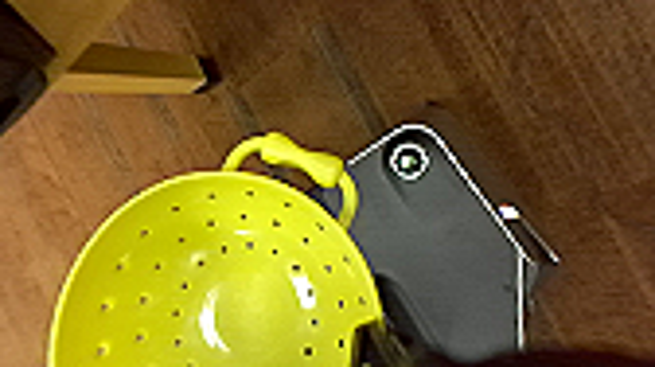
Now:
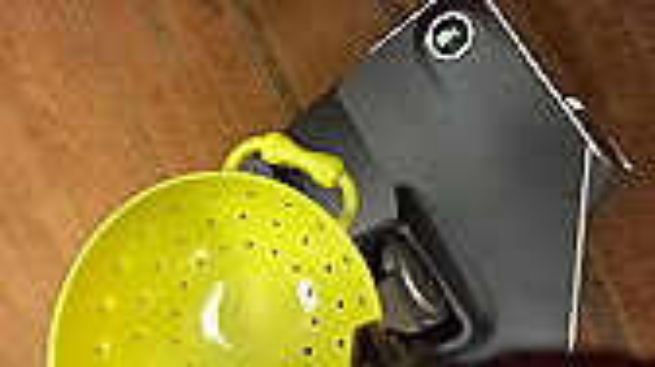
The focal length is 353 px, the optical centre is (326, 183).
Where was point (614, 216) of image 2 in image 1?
[562, 284]
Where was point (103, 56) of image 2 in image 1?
[107, 132]
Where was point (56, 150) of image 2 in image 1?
[55, 214]
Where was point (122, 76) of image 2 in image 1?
[125, 150]
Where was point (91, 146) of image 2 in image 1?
[91, 211]
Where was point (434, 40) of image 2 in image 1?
[397, 163]
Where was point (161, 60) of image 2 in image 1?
[162, 138]
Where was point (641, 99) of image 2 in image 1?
[572, 189]
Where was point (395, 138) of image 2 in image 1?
[371, 236]
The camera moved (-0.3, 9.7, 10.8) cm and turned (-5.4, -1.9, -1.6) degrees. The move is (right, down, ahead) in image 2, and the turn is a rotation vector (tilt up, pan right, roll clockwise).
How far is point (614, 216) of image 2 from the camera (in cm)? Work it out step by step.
Same point in image 1: (562, 284)
Lens distortion: small
Without the rotation = (562, 284) rotated by (5.4, 1.9, 1.6) degrees = (571, 257)
Parallax in x = 571 - 614 = -43 px
Pixels from centre = 571 - 326 = 245 px
Depth = (focal length × move right - pixels from centre × move ahead) / parallax = (353 × (-0.3) - 245 × 10.8) / (-43) = (-105.9 - 2646) / (-43) = -2751.9 / (-43) = 64.0 cm
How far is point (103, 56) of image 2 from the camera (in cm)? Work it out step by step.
Same point in image 1: (107, 132)
Lens distortion: small
Without the rotation = (107, 132) rotated by (5.4, 1.9, 1.6) degrees = (121, 93)
Parallax in y = 93 - 56 = 37 px
Pixels from centre = 93 - 183 = -90 px
Depth = (focal length × move down - pixels from centre × move ahead) / parallax = (353 × 9.7 - (-90) × 10.8) / 37 = (3424.1 - (-972)) / 37 = 4396.1 / 37 = 118.8 cm
